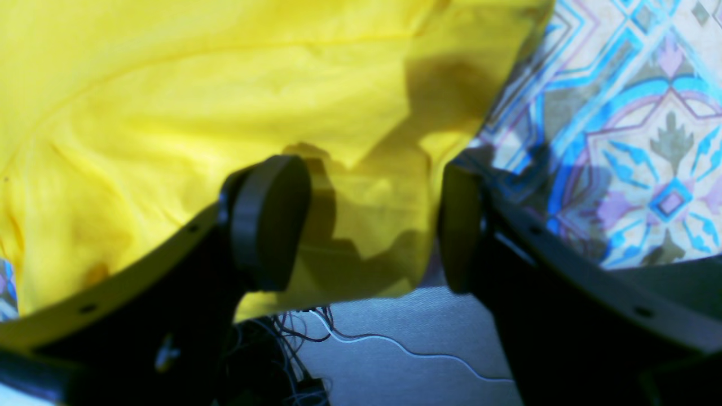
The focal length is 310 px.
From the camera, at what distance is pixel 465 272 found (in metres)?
0.086

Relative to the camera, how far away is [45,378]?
0.130ft

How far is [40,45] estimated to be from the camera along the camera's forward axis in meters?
0.113

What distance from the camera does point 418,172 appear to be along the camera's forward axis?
10.1 centimetres

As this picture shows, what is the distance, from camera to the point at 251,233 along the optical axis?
0.078m

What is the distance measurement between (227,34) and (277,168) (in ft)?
0.190

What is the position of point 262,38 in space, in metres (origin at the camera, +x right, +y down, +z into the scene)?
(-0.034, -0.057, 0.108)

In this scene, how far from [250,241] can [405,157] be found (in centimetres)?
5.5

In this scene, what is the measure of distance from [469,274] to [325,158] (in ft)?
0.194

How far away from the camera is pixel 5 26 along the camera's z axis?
4.38 inches

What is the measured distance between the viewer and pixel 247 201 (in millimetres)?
79

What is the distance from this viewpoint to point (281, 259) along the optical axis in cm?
9.0

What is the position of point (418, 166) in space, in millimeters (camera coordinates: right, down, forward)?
(19, -12, 101)

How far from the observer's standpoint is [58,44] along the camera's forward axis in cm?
11.3

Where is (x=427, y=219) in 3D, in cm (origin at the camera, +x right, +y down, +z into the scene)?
(2.2, 0.5, 10.2)
